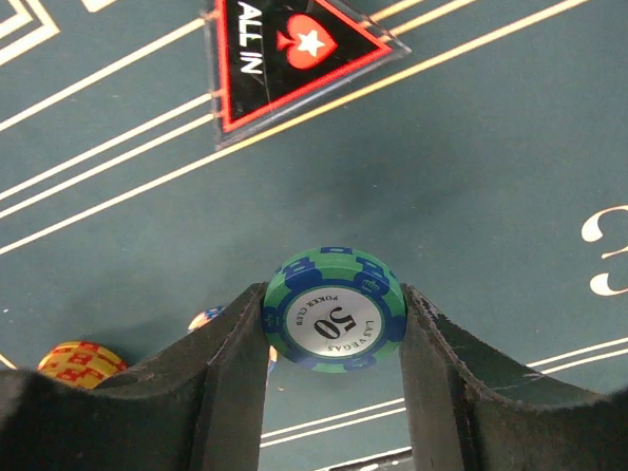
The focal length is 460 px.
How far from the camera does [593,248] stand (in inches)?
6.91

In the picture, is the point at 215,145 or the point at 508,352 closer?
the point at 215,145

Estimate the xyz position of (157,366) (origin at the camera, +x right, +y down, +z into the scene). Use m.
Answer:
(-0.028, 0.024, 0.083)

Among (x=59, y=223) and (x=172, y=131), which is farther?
(x=59, y=223)

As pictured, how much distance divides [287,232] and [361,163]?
0.041m

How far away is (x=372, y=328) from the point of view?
0.419ft

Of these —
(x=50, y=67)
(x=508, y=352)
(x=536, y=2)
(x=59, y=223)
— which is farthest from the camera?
(x=508, y=352)

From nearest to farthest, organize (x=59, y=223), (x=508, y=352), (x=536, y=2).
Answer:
(x=536, y=2) < (x=59, y=223) < (x=508, y=352)

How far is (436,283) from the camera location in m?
0.190

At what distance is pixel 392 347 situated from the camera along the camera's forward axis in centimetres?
13.1

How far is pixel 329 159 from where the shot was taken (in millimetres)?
164

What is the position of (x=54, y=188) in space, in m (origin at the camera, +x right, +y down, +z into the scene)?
(-0.098, -0.018, 0.178)

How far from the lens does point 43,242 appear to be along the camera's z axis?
7.54 inches

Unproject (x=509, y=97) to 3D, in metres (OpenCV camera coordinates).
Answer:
(0.065, -0.045, 0.148)

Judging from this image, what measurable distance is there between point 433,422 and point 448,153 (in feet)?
0.317

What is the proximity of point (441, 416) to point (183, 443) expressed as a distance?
0.049 m

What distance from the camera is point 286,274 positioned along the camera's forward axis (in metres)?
0.125

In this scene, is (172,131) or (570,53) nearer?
(570,53)

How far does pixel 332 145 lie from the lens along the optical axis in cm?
16.1

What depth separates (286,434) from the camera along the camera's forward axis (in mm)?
252

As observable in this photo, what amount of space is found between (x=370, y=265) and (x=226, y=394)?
0.178 feet

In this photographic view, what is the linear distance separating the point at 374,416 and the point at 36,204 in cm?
18.5

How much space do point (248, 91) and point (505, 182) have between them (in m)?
0.096
